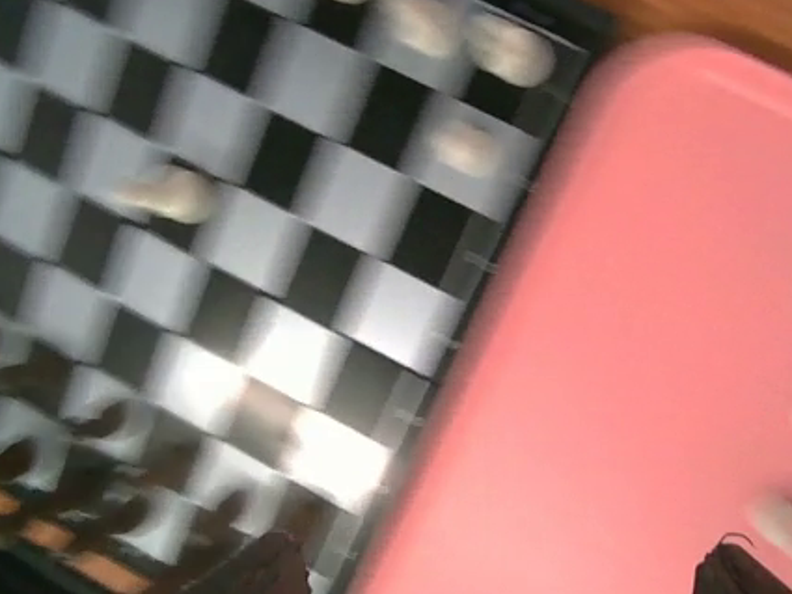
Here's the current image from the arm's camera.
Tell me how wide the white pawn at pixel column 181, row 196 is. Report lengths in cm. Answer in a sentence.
Width-wise, the white pawn at pixel column 181, row 196 comes in at 1.9 cm.
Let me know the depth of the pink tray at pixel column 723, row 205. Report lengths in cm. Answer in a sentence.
The pink tray at pixel column 723, row 205 has a depth from the camera of 25.4 cm.
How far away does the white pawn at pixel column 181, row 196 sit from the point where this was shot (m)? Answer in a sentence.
The distance between the lens and the white pawn at pixel column 181, row 196 is 0.277 m.
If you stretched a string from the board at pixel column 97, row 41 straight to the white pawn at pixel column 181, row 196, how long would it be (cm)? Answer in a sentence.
A string stretched from the board at pixel column 97, row 41 to the white pawn at pixel column 181, row 196 would measure 6.7 cm.
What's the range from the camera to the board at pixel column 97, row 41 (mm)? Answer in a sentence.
Measured from the camera, the board at pixel column 97, row 41 is 275 mm away.
